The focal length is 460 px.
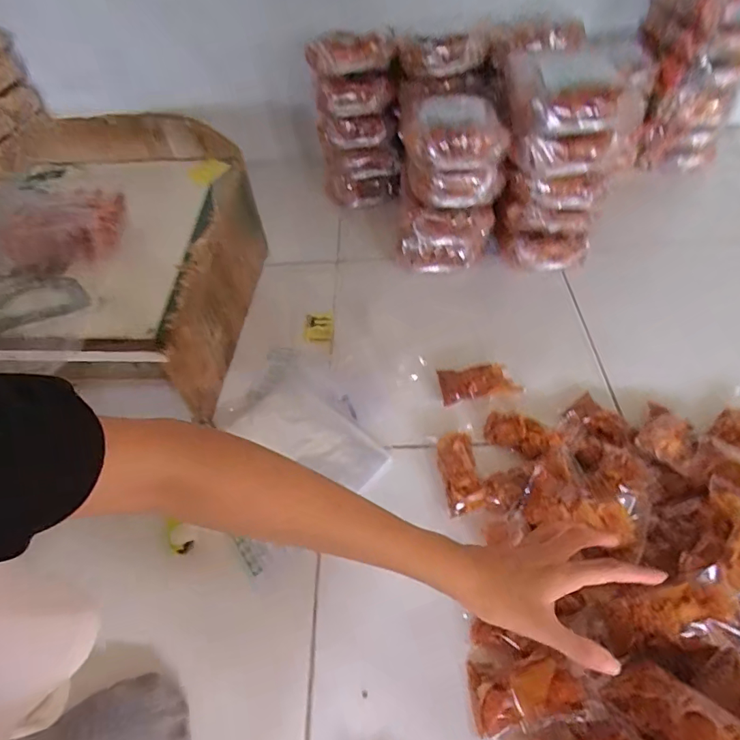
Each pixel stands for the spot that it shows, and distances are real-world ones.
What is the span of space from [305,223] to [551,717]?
4.172 ft

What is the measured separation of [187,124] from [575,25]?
66.5 cm

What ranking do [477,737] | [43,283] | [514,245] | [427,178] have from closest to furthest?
[477,737] < [43,283] < [427,178] < [514,245]

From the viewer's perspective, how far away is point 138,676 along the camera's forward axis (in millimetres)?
454

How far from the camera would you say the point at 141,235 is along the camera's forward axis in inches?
29.97

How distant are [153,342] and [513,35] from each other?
2.498 feet

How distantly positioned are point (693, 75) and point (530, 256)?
466mm

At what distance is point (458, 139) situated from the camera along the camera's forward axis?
2.153ft

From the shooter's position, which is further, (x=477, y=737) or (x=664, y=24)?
(x=664, y=24)

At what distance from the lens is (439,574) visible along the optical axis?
12.36 inches

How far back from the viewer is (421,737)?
1.409 feet

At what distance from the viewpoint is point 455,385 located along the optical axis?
2.097 feet

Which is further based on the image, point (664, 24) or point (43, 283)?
point (664, 24)

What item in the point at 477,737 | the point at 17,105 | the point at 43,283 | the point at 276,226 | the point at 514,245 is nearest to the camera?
the point at 477,737

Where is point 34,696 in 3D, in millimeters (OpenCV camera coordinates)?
(-233, 227, 319)

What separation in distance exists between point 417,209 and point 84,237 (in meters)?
0.479

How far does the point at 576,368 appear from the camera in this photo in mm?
723

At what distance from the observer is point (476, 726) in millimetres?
422

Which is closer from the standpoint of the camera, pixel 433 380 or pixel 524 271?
pixel 433 380

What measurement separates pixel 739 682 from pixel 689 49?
38.99 inches

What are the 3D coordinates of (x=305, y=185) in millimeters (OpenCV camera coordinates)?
(-165, -476, 1182)

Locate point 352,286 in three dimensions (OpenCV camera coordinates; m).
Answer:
(-0.030, -0.149, 0.820)

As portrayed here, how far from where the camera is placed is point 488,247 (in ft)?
2.583
